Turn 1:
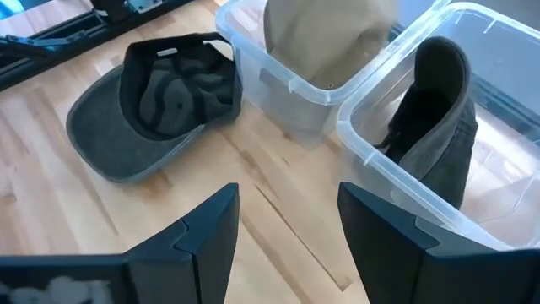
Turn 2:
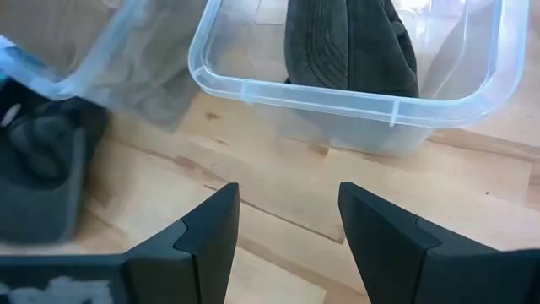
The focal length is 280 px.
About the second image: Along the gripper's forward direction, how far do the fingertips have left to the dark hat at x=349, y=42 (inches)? Approx. 5.2 inches.
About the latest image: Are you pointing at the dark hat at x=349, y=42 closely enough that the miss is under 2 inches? No.
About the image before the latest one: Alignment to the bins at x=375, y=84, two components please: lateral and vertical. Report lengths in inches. Right by 3.7 inches, then up by 0.9 inches.
